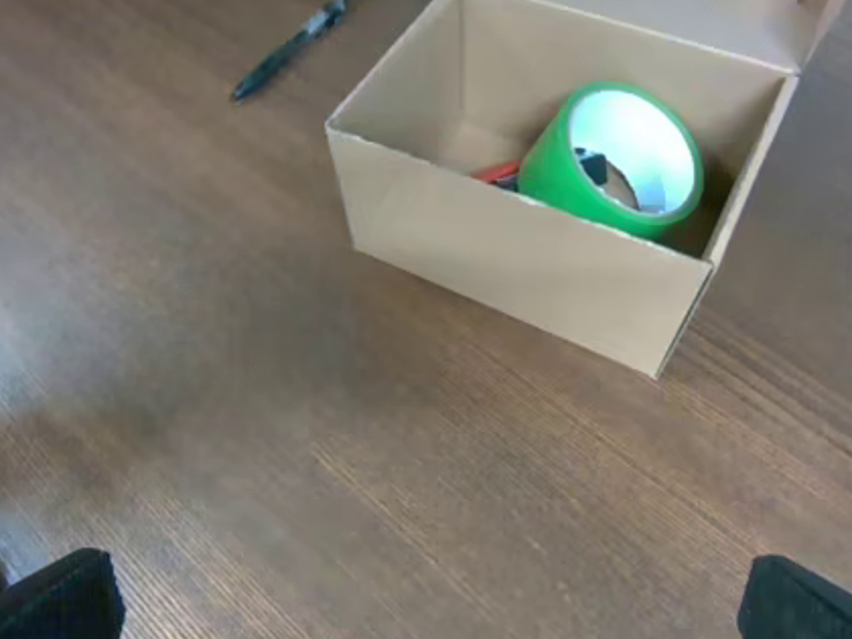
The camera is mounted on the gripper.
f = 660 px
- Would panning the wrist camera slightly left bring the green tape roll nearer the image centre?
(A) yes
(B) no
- B
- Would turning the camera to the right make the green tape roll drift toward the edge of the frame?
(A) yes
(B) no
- B
